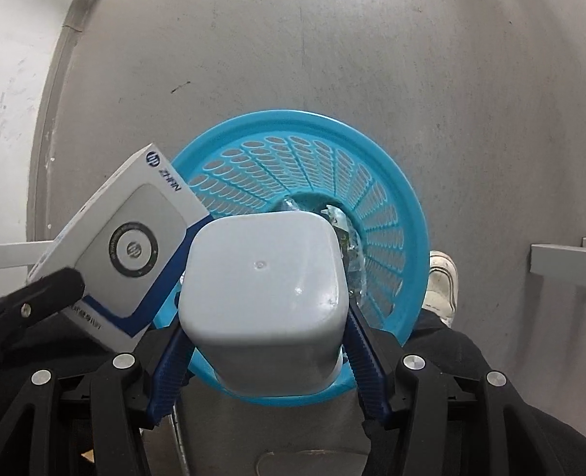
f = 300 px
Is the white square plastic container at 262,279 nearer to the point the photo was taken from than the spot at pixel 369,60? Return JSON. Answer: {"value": true}
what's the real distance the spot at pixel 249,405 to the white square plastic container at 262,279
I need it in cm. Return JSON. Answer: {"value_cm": 53.2}
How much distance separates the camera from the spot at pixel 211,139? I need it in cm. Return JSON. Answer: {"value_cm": 25.7}
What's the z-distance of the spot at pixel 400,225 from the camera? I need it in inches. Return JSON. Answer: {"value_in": 9.7}
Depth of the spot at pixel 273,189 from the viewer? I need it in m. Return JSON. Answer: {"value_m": 0.440}
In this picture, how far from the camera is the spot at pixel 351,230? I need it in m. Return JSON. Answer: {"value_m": 0.454}
